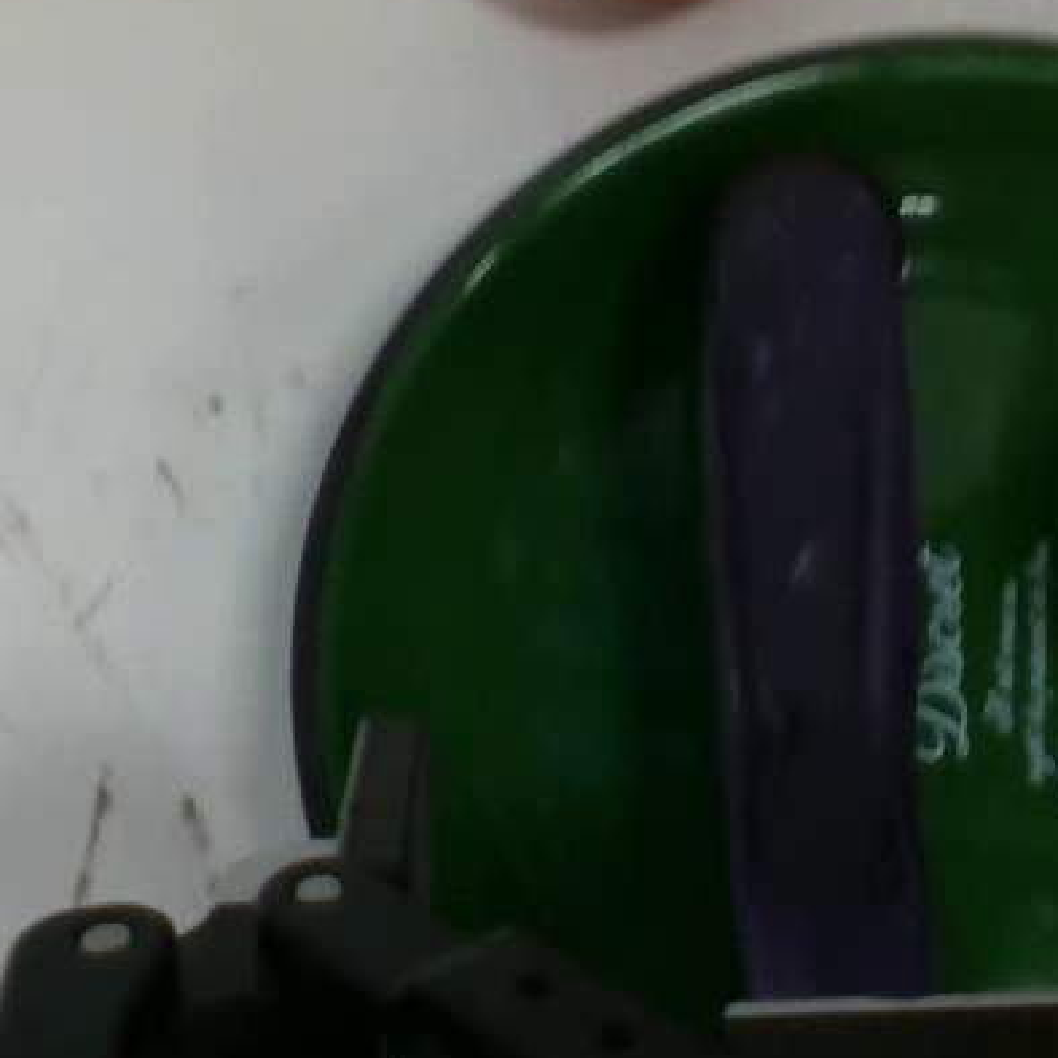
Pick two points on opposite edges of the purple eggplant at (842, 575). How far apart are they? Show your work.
Real size ≈ 3.2 cm
Edges: (715, 583), (913, 572)
Size in pixels = sqrt((913 - 715)^2 + (583 - 572)^2) = 198 px
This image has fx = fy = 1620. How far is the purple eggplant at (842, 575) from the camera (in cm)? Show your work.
Distance from the camera = focal length * real size / size in pixels = 1620 * 3.2 / 198 = 26.2 cm
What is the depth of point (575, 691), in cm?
28.6
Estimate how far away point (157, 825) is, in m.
0.28
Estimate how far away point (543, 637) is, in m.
0.29
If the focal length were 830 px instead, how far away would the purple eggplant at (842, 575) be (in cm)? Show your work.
Distance from the camera = focal length * real size / size in pixels = 830 * 3.2 / 198 = 13.4 cm
